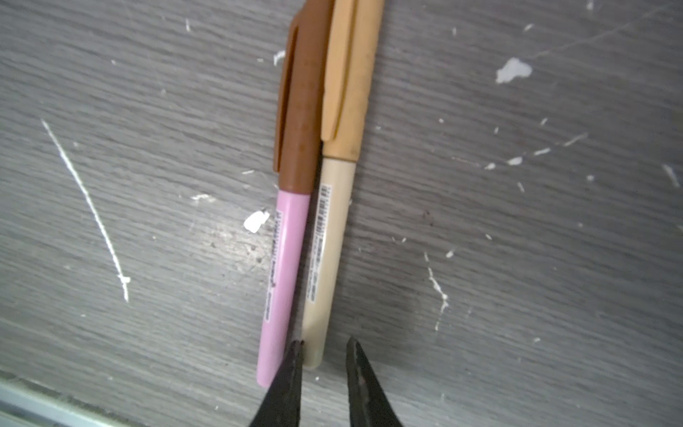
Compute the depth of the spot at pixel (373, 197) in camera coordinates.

9.3 centimetres

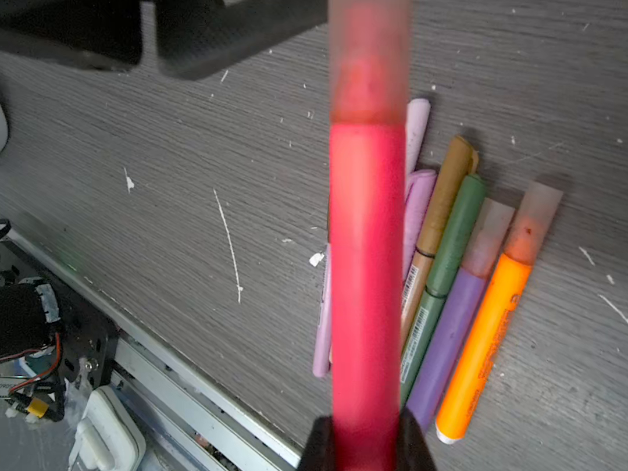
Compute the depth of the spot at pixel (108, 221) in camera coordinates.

37.1 centimetres

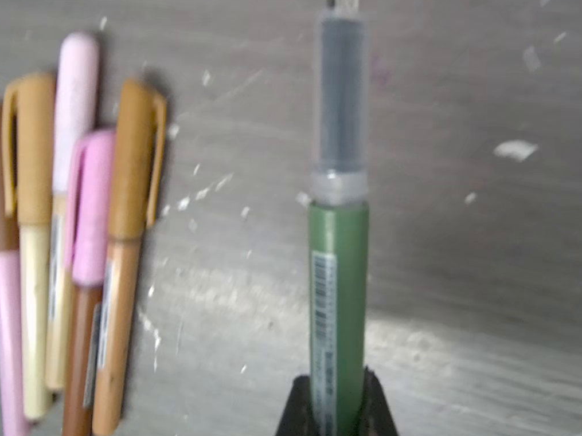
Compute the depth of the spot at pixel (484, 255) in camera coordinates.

13.7 centimetres

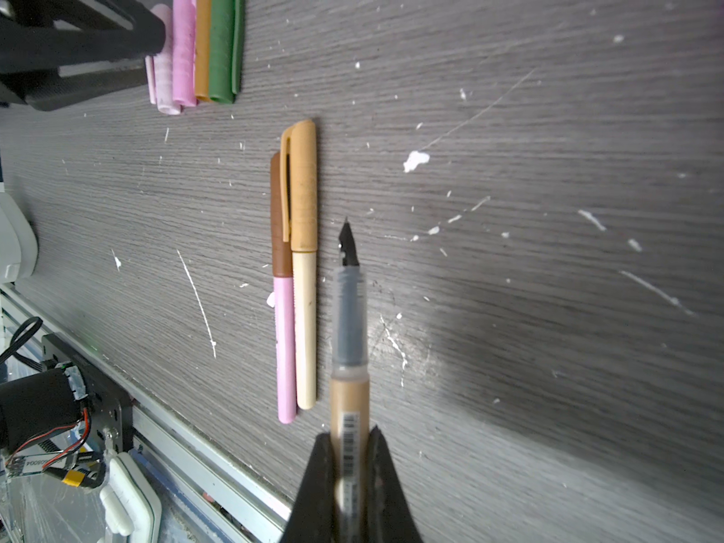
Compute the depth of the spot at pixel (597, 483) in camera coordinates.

11.0 centimetres

